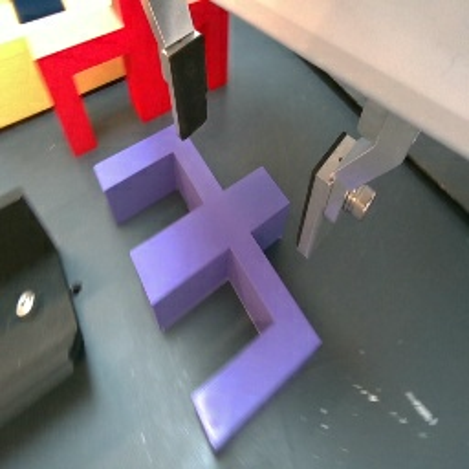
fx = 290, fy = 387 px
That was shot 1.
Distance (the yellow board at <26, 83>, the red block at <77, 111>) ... 6 centimeters.
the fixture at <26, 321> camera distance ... 17 centimeters.
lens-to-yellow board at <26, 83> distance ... 24 centimeters.
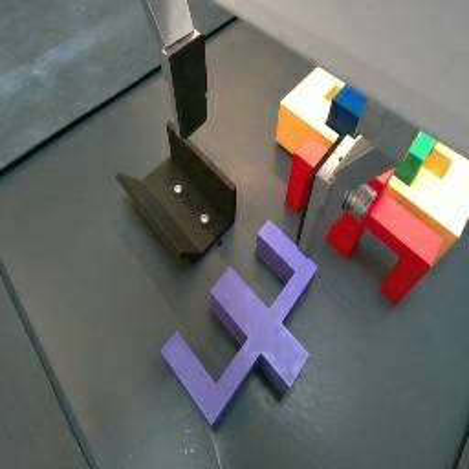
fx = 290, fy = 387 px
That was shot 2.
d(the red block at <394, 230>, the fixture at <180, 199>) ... 24 centimeters.
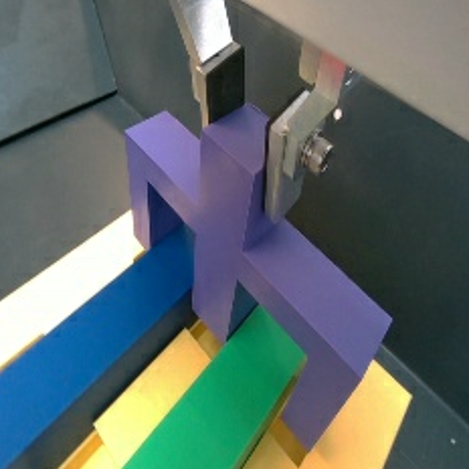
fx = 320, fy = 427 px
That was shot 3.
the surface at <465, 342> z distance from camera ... 24 centimeters.
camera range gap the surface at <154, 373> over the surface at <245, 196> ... 7 centimeters.
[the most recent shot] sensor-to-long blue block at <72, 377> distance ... 16 centimeters.
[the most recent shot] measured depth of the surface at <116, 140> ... 41 centimeters.
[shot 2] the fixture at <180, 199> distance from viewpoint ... 37 centimeters.
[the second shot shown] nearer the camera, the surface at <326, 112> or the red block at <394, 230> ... The red block at <394, 230>.
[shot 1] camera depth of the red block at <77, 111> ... 22 centimeters.
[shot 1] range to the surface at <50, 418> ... 16 centimeters.
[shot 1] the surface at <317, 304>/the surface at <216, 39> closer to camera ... The surface at <317, 304>.
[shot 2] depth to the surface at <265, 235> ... 31 centimeters.
